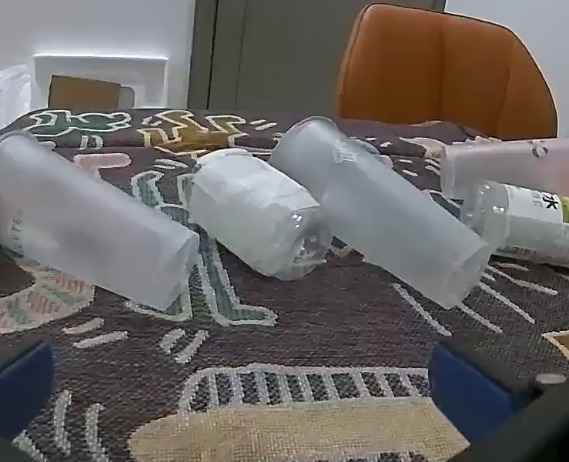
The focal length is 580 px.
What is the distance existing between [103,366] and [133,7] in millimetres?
1648

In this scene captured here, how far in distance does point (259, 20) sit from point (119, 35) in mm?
459

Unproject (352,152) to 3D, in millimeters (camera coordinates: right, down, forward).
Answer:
(54, -61, 448)

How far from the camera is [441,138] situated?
76.4cm

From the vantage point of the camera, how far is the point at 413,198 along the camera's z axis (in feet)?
1.357

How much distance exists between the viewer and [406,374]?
0.336 metres

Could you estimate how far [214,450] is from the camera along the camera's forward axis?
0.265m

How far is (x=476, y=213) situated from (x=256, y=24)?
4.957ft

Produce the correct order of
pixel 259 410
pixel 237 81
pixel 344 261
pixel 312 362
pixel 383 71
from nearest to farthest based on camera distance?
pixel 259 410 < pixel 312 362 < pixel 344 261 < pixel 383 71 < pixel 237 81

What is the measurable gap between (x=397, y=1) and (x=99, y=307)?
180.0cm

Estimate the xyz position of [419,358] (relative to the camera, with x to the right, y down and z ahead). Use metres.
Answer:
(0.086, 0.081, 0.351)

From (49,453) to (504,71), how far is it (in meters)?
1.043

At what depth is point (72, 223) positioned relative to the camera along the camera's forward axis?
0.347 m

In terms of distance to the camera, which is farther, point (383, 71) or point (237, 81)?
point (237, 81)

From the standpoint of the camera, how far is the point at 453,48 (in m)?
1.031

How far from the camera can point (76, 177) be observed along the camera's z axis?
1.177ft

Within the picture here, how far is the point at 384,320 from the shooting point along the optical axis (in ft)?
1.256

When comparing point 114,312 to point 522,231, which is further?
point 522,231

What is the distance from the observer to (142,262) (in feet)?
1.121

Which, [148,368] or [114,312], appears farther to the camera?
[114,312]

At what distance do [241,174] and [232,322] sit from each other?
0.111 meters

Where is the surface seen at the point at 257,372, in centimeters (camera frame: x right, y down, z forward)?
(-1.5, 8.0, 32.0)

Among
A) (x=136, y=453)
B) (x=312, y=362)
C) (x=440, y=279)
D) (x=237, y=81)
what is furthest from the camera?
(x=237, y=81)
